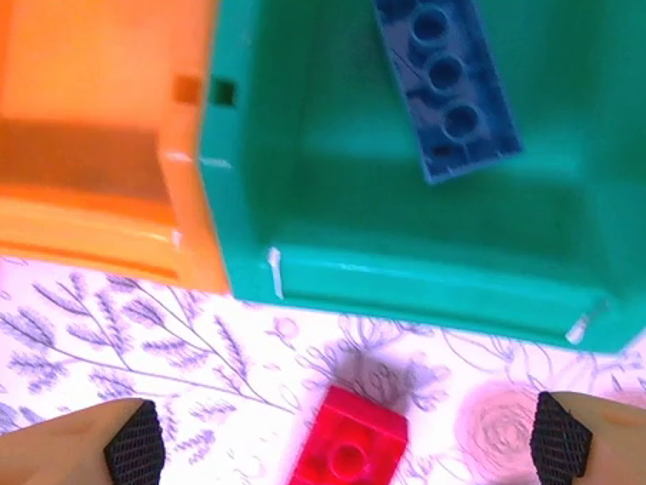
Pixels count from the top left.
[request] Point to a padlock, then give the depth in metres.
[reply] Padlock not visible
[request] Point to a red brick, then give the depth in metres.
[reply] column 340, row 482, 0.190 m
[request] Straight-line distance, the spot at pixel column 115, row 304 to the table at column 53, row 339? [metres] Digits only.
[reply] 0.030
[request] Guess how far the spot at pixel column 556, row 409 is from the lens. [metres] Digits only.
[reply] 0.087
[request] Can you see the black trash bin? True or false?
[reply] False
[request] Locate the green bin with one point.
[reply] column 452, row 273
